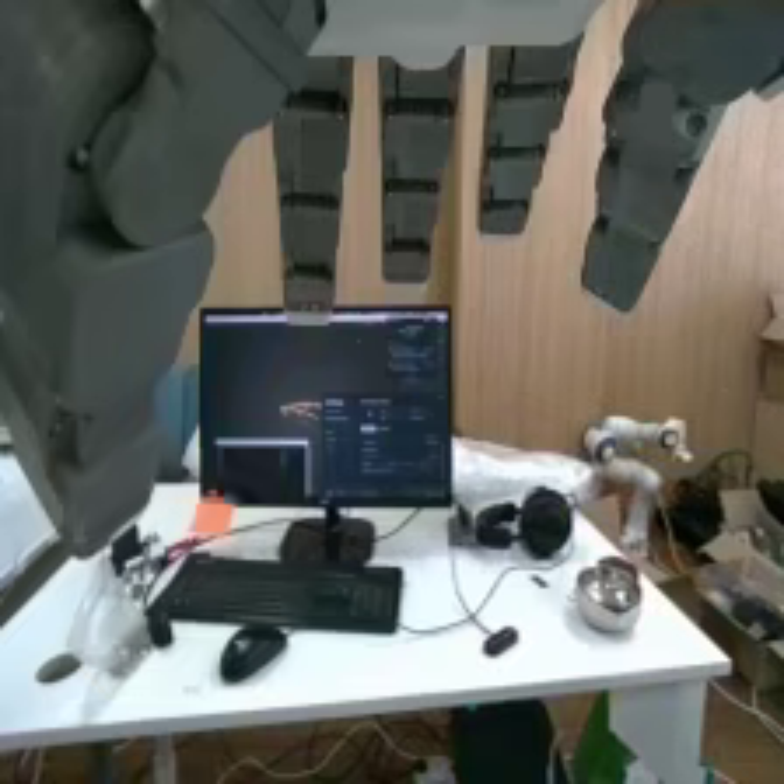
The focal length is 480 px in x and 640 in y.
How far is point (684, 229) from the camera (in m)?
2.767
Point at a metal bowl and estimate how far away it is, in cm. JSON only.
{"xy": [607, 593], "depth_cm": 83.6}
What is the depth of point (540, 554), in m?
1.028
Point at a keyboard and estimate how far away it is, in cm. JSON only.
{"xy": [208, 589], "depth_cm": 88.8}
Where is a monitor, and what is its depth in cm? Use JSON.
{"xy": [355, 411], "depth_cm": 102.7}
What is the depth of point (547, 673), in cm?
73.4
